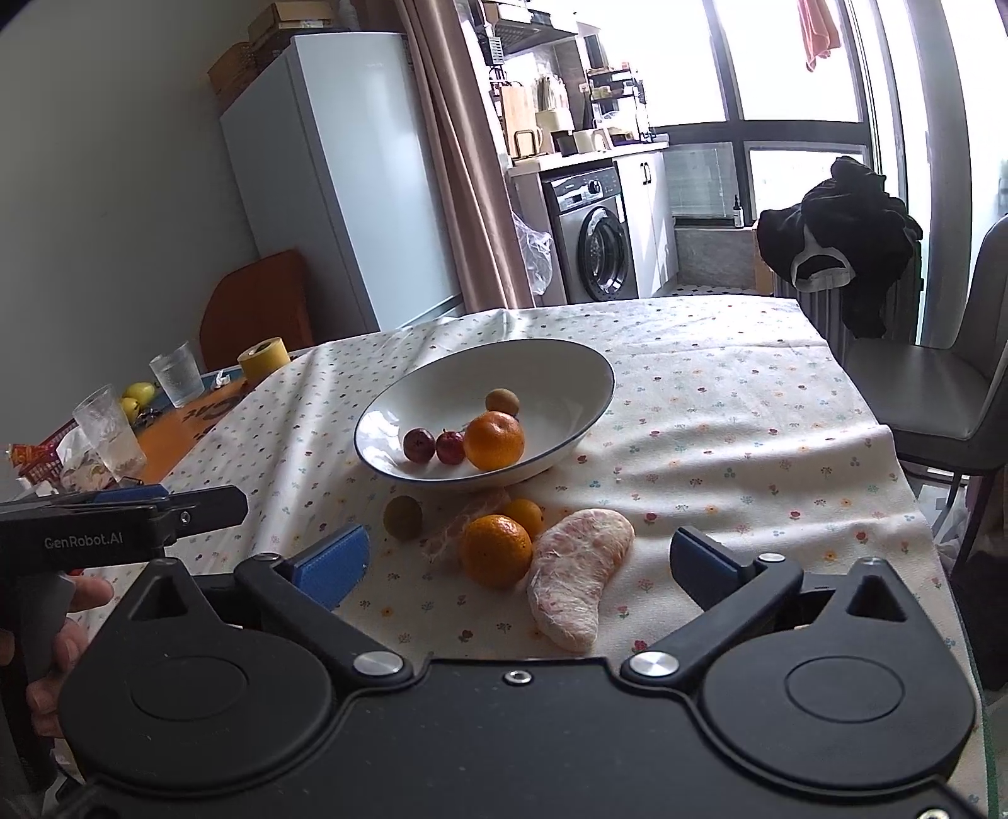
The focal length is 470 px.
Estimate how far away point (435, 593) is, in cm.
25.7
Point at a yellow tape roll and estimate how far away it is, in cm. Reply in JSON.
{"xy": [263, 358], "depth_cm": 64.2}
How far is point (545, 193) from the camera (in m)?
1.638
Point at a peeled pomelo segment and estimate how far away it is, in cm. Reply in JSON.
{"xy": [576, 577], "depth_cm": 23.1}
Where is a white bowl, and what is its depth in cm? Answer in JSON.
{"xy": [585, 371], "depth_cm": 38.4}
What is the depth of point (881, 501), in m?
0.223
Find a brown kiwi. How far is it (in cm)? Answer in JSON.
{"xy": [404, 518], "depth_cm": 29.7}
